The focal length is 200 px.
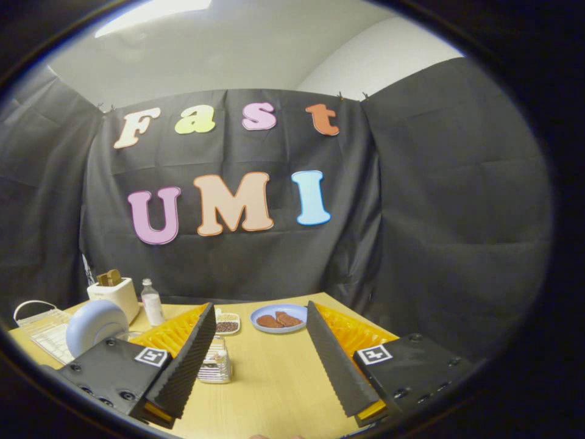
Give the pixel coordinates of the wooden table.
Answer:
(268, 390)

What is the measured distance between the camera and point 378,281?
0.977 m

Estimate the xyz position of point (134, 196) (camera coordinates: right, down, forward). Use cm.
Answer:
(-79.0, -14.5, 77.3)

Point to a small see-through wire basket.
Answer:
(215, 363)

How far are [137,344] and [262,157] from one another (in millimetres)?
998

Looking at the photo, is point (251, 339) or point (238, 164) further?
point (238, 164)

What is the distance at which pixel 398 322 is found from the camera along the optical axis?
0.789 metres

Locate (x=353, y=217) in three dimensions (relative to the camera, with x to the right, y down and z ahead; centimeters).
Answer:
(30.5, -1.1, 97.1)

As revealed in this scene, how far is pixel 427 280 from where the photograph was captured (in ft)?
2.338

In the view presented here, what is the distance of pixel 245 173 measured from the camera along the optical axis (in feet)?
3.025

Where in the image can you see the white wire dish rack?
(44,329)

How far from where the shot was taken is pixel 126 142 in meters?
0.782

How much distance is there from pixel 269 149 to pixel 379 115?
730mm

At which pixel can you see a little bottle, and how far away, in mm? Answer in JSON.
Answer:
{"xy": [152, 302], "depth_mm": 439}

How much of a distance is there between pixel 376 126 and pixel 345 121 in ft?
0.649

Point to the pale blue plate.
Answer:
(95, 325)

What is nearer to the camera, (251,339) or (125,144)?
(251,339)

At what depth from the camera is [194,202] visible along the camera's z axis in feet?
2.783

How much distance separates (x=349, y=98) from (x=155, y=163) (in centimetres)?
141.9

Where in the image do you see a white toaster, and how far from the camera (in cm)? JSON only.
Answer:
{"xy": [116, 294], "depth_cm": 38.4}

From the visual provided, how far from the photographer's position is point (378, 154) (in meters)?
1.026

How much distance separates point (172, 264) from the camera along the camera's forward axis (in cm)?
80.1

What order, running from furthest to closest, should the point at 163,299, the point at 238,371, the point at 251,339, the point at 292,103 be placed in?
the point at 292,103 > the point at 163,299 > the point at 251,339 > the point at 238,371
